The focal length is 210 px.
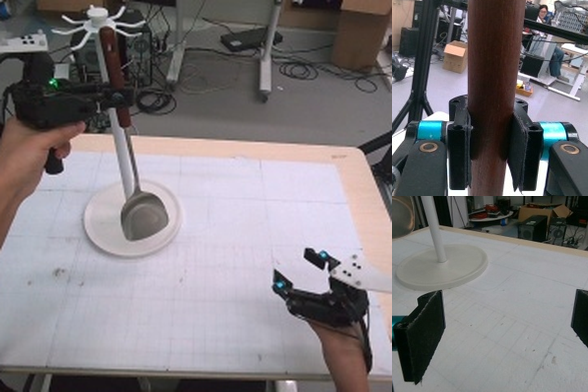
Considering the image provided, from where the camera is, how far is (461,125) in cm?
7.8

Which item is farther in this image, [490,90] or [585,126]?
[585,126]

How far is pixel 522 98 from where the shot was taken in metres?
3.007

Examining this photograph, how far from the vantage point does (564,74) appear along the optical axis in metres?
4.602

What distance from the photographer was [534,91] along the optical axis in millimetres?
3416

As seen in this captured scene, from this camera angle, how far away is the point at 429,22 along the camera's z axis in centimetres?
131.4

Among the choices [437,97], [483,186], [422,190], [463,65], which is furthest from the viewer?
[463,65]

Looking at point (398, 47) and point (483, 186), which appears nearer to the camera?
point (483, 186)

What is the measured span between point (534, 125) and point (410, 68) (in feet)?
9.376

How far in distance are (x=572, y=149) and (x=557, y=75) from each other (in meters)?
4.308

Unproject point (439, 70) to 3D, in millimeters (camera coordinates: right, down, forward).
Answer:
(-728, -398, 3041)

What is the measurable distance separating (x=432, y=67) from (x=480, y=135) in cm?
310.3

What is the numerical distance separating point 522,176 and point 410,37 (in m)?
3.247

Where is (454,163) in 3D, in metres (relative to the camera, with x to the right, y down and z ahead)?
(-0.013, 0.025, 0.079)

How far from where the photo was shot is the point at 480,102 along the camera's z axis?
0.289 feet

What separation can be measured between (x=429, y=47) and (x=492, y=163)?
1.401 meters

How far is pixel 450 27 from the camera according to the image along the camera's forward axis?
3680mm

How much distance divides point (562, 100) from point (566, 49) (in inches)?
31.20

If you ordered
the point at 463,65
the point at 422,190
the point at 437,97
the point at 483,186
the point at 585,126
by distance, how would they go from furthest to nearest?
the point at 463,65, the point at 585,126, the point at 437,97, the point at 483,186, the point at 422,190

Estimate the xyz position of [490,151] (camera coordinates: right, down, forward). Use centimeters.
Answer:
(0.0, 2.4, 9.5)

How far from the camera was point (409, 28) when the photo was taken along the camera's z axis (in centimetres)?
306.1

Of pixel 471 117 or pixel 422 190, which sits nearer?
pixel 422 190

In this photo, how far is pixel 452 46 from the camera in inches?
116.57
